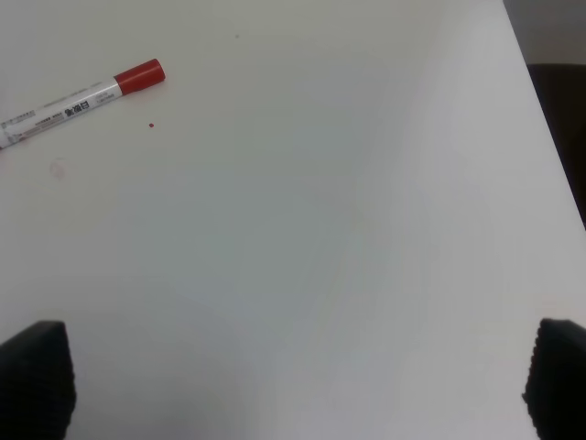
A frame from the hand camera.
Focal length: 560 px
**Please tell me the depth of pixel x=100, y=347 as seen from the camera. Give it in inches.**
13.0 inches

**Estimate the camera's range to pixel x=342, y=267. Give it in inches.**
14.1 inches

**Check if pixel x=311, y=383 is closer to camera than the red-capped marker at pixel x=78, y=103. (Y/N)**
Y

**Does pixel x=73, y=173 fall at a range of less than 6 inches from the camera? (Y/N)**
N

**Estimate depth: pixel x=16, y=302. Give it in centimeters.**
34.2 centimeters

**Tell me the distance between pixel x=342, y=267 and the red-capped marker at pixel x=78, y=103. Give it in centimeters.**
22.8 centimeters

